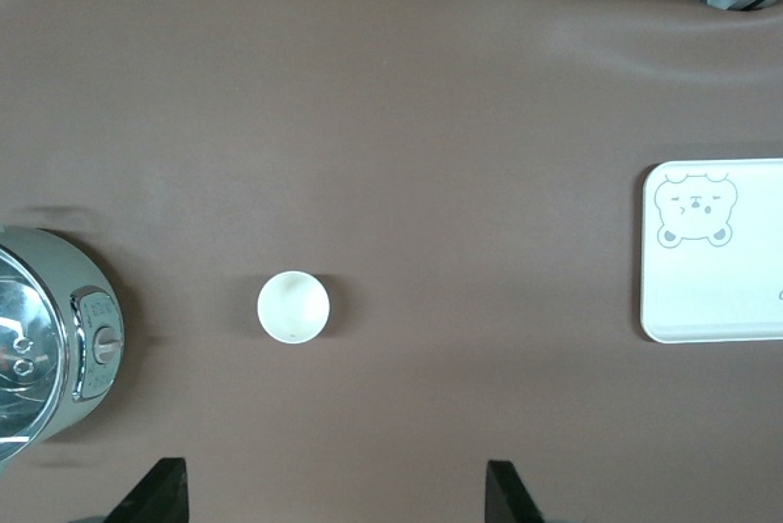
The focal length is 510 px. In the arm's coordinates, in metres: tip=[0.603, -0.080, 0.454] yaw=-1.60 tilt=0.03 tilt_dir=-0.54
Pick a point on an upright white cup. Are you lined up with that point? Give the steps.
Upright white cup: pixel (292, 308)
Where the gripper would land: (355, 322)
Error right in the image ≈ -0.066 m
Error up in the image ≈ 0.025 m
Image right, in the arm's axes = (cos(yaw), sin(yaw)) = (cos(-1.60), sin(-1.60)) = (-0.029, -1.000)
Image up, in the arm's axes = (-sin(yaw), cos(yaw)) = (1.000, -0.029)
Move = error right · image right + error up · image up = -0.066 · (-0.029, -1.000) + 0.025 · (1.000, -0.029) = (0.027, 0.065) m
Target = tip + move = (0.603, -0.080) + (0.027, 0.065) = (0.630, -0.015) m
Length of the move = √(0.027² + 0.065²) = 0.070 m
Lined up (within 0.02 m)? 0.070 ≥ 0.02, so no
